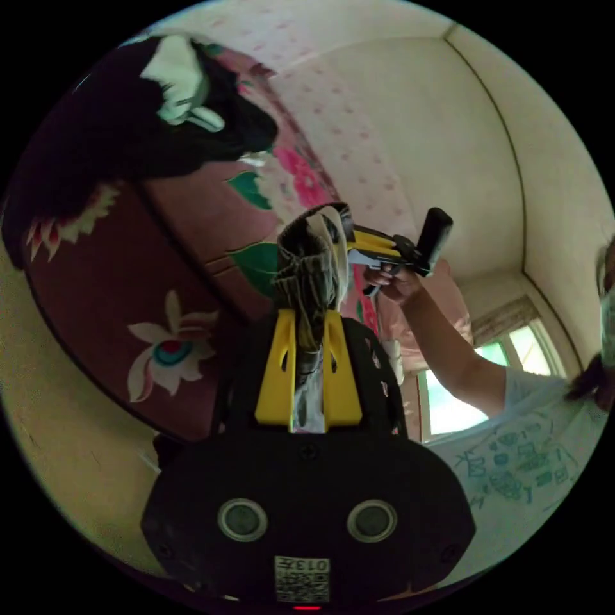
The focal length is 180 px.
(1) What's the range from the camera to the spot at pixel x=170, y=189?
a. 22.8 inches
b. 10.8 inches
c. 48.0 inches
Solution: b. 10.8 inches
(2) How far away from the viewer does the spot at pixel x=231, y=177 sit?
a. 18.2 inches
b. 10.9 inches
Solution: a. 18.2 inches
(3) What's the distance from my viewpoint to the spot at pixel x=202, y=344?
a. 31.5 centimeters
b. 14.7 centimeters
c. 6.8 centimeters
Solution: a. 31.5 centimeters
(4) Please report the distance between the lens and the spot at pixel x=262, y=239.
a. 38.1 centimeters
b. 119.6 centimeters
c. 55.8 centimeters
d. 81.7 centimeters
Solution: c. 55.8 centimeters
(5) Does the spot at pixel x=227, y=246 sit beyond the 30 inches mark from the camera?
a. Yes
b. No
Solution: b. No
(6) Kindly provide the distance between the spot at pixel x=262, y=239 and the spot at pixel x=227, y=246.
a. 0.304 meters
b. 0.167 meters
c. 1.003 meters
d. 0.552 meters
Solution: b. 0.167 meters
